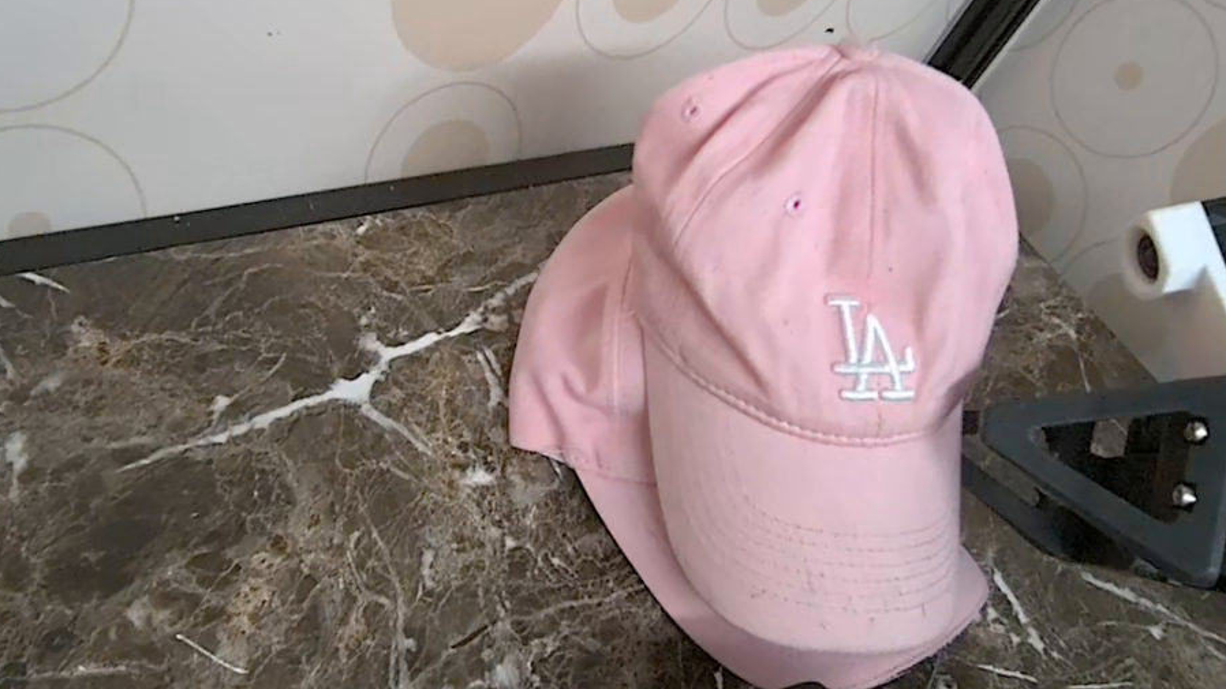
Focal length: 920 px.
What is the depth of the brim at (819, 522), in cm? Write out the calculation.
Real size ~ 12.7 cm
Opposite edges: (656, 485), (969, 556)
Apparent size = sqrt((969 - 656)**2 + (556 - 485)**2) = 321 px
Distance from the camera = focal length * real size / apparent size = 920 * 12.7 / 321 = 36.4 cm
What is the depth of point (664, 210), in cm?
34.5
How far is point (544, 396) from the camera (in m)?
0.41
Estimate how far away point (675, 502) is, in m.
0.37
